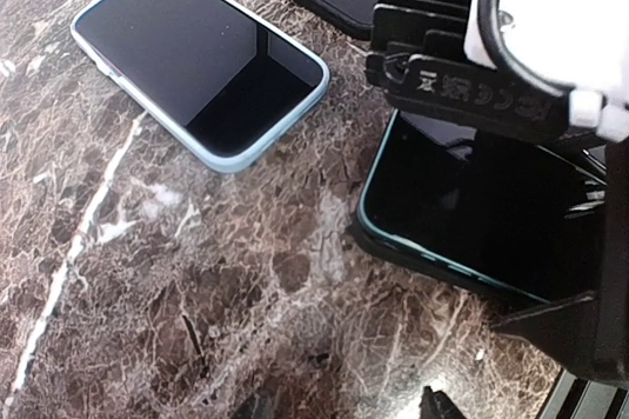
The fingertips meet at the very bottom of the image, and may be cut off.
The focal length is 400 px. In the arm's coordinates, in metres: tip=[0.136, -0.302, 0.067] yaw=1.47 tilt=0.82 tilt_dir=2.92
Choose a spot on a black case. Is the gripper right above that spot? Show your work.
Black case: at (355, 28)
Spot straight below the gripper: (327, 393)
Offset right in the image: about 0.015 m
Offset up in the image: about 0.178 m
Image right, in the arm's axes = (cos(yaw), sin(yaw)) = (cos(1.47), sin(1.47)) = (0.101, 0.995)
Image up, in the arm's axes = (-sin(yaw), cos(yaw)) = (-0.995, 0.101)
Move = offset right * image right + offset up * image up = 0.015 * (0.101, 0.995) + 0.178 * (-0.995, 0.101) = (-0.176, 0.033) m
New position = tip + move = (0.136, -0.302) + (-0.176, 0.033) = (-0.040, -0.269) m
Length of the move = sqrt((-0.176)^2 + 0.033^2) = 0.179 m
Lined up (within 0.02 m)? 0.179 >= 0.02, so no
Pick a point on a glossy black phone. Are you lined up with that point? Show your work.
Glossy black phone: at (504, 213)
Spot straight below the gripper: (327, 393)
Offset right in the image: about 0.077 m
Offset up in the image: about 0.071 m
Image right, in the arm's axes = (cos(yaw), sin(yaw)) = (cos(1.47), sin(1.47)) = (0.101, 0.995)
Image up, in the arm's axes = (-sin(yaw), cos(yaw)) = (-0.995, 0.101)
Move = offset right * image right + offset up * image up = 0.077 * (0.101, 0.995) + 0.071 * (-0.995, 0.101) = (-0.063, 0.084) m
New position = tip + move = (0.136, -0.302) + (-0.063, 0.084) = (0.073, -0.218) m
Length of the move = sqrt((-0.063)^2 + 0.084^2) = 0.105 m
Lined up (within 0.02 m)? 0.105 >= 0.02, so no
